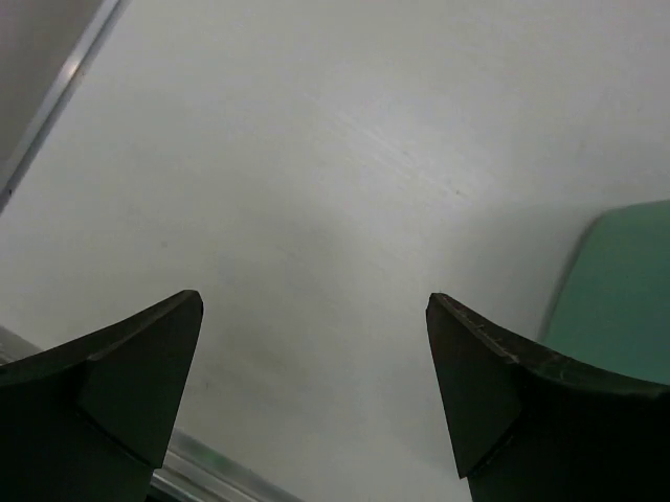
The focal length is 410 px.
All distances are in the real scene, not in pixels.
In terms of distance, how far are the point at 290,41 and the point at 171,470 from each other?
1.207 ft

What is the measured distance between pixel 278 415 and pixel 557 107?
0.347 meters

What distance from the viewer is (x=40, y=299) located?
0.331 meters

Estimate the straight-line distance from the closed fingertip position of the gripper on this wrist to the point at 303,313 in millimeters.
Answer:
194

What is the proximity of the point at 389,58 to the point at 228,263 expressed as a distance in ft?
0.693

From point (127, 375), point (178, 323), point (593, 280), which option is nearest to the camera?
point (127, 375)

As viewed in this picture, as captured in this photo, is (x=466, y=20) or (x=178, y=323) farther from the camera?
(x=466, y=20)

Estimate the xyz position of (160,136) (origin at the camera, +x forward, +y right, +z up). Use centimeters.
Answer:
(32.6, -13.3, 9.5)

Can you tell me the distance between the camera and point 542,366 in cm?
8.0

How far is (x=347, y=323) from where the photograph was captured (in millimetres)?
342

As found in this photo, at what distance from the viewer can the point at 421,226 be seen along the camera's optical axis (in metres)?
0.340

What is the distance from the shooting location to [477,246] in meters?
0.343

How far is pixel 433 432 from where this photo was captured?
0.352m

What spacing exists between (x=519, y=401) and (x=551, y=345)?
0.996 ft

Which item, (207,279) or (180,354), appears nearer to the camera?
(180,354)

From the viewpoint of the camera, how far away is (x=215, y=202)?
1.087ft

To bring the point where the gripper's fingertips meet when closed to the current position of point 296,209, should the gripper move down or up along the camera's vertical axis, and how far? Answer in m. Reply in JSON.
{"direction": "up", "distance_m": 0.054}

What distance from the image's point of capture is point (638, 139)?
343 millimetres

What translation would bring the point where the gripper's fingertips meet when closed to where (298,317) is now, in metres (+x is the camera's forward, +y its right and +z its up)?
(0.191, -0.018, -0.035)

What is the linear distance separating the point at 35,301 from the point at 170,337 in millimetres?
283

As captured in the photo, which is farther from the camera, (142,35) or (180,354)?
(142,35)

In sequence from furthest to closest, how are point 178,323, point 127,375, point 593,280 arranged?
point 593,280 → point 178,323 → point 127,375

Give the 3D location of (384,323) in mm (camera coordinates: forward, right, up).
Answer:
(344, 48, -57)

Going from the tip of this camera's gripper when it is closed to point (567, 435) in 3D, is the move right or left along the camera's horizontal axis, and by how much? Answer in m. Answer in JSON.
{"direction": "right", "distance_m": 0.043}

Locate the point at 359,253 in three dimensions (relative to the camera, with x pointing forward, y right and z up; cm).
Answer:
(33.9, 2.7, 0.1)

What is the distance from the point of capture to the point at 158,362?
11.4 cm

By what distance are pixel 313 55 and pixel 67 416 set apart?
0.318 metres
